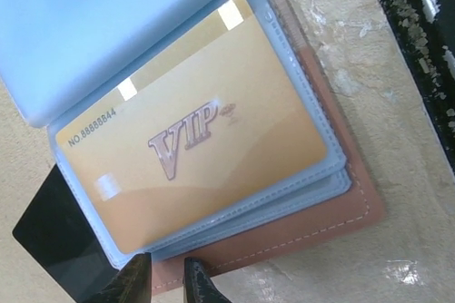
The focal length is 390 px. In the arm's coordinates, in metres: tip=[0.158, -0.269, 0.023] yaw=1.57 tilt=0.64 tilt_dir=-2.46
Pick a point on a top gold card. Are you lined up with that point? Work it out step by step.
Top gold card: pixel (199, 133)
Where the gripper would land if lowered vertically: (170, 261)
Error right in the image ≈ 0.012 m
Error up in the image ≈ 0.051 m
Image right, in the arm's axes = (cos(yaw), sin(yaw)) = (cos(1.57), sin(1.57)) = (0.001, 1.000)
Image up, in the arm's axes = (-sin(yaw), cos(yaw)) = (-1.000, 0.001)
Move = error right * image right + error up * image up = 0.012 * (0.001, 1.000) + 0.051 * (-1.000, 0.001) = (-0.051, 0.012) m
Goal = tip + move = (0.158, -0.269) + (-0.051, 0.012) = (0.107, -0.257) m
Length of the move = sqrt((-0.051)^2 + 0.012^2) = 0.052 m
Lined up (within 0.02 m)? 0.052 >= 0.02, so no
